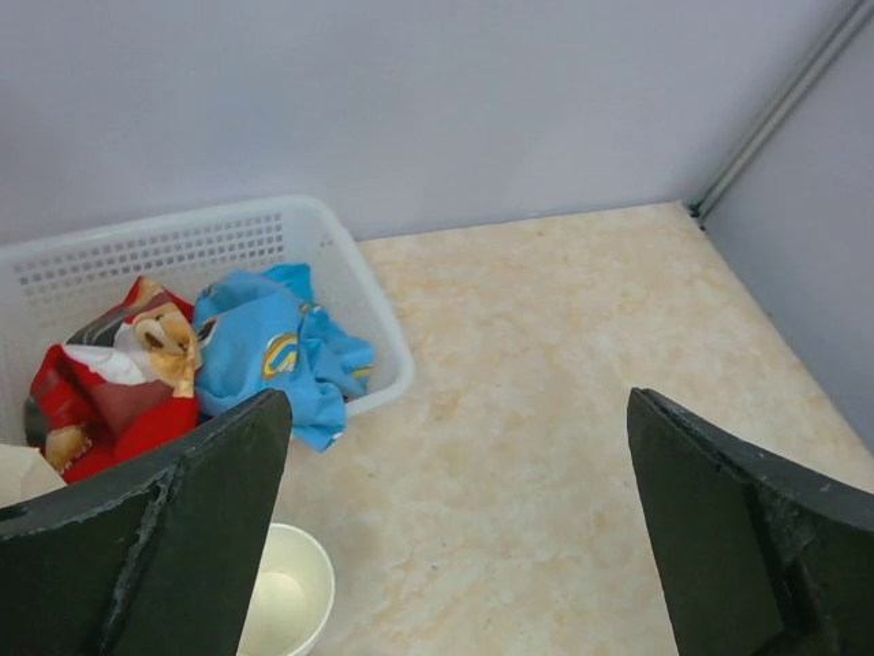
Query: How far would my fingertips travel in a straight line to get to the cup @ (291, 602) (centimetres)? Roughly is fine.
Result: ~33 centimeters
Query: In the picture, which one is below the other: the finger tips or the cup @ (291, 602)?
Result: the cup @ (291, 602)
